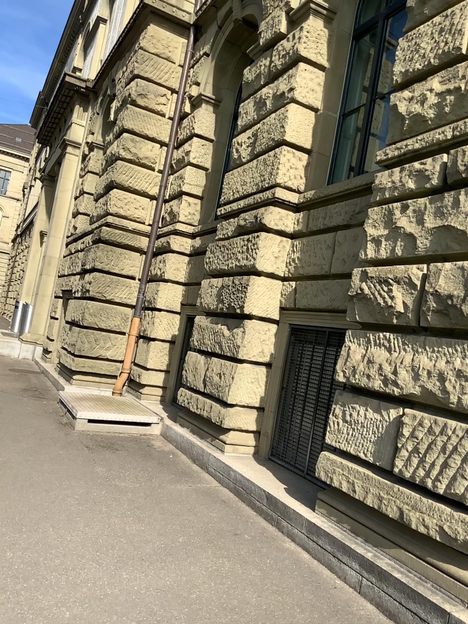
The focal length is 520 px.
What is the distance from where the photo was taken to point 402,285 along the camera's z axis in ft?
12.4

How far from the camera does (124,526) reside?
379cm

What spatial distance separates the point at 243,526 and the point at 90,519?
4.02 feet

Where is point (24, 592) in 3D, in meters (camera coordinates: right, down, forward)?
(-1.12, 1.54, 2.78)

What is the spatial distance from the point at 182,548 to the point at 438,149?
11.1 ft

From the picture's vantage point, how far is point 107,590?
9.57ft

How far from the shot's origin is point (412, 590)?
3105 millimetres

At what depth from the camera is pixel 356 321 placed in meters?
4.19

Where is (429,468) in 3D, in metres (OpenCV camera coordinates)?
(1.22, 1.01, 3.23)

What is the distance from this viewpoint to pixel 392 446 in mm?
3545

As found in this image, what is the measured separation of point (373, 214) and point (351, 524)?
2383 mm

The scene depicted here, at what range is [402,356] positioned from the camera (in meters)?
3.65

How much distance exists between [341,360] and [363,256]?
869 millimetres

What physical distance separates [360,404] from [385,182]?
1.78 metres

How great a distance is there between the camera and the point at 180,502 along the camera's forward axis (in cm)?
447

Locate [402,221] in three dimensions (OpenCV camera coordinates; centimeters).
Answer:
(128, -63, 394)

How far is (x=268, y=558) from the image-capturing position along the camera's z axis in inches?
146
